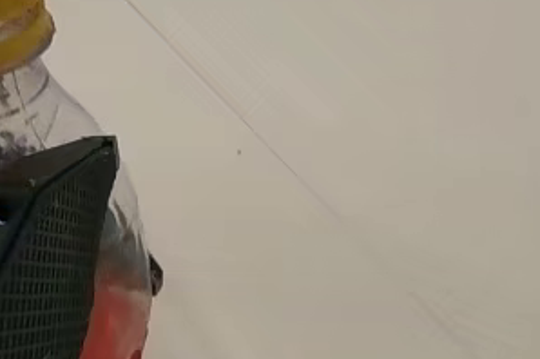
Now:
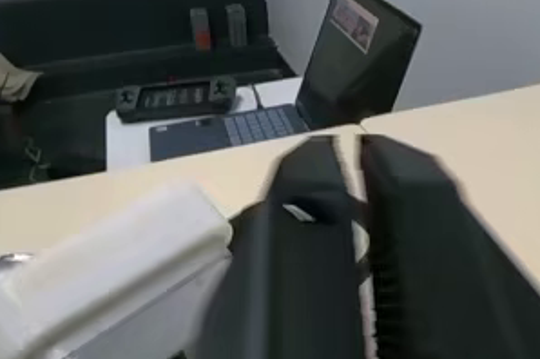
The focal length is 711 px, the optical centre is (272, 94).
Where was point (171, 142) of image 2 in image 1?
out of view
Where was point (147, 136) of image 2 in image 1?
out of view
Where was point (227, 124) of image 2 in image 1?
out of view
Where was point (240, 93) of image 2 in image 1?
out of view
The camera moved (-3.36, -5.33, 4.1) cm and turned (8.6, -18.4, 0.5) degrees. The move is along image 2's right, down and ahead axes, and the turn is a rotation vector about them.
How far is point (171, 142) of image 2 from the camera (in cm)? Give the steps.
Same point in image 1: out of view, so can't triangulate
Depth by eye ≈ 101.7 cm
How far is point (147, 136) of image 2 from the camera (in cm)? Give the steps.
Same point in image 1: out of view, so can't triangulate
Depth by eye ≈ 104.2 cm
